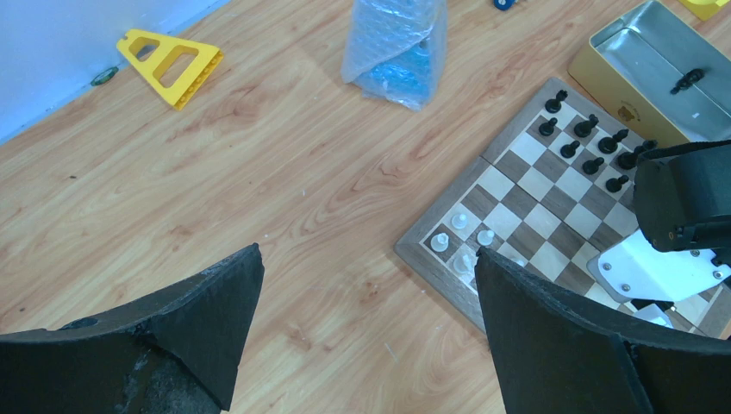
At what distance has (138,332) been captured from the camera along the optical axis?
0.07 meters

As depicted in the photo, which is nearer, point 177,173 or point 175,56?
point 177,173

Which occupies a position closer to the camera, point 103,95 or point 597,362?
point 597,362

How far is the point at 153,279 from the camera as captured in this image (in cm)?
40.7

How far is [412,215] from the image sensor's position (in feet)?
1.39

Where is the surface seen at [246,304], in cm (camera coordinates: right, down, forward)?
(-4.3, 3.2, 12.9)

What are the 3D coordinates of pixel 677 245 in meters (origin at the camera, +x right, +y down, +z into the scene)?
(0.171, 0.020, 0.207)

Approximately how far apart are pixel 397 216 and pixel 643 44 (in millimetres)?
397

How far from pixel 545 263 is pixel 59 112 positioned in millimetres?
610

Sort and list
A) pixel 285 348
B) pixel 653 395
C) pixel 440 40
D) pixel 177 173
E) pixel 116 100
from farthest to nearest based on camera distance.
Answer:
pixel 116 100 > pixel 177 173 > pixel 440 40 > pixel 285 348 > pixel 653 395

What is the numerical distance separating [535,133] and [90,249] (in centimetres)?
52.2

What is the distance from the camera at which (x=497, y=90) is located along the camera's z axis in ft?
1.53

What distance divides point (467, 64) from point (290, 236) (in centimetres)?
31.1

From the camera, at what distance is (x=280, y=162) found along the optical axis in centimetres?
44.4

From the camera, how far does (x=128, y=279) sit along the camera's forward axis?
40.8cm

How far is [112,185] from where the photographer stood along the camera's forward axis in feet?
1.44

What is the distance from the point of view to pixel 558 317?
8.4 centimetres

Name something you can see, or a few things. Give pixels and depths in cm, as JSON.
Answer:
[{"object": "tin", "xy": [608, 86], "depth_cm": 43.1}]
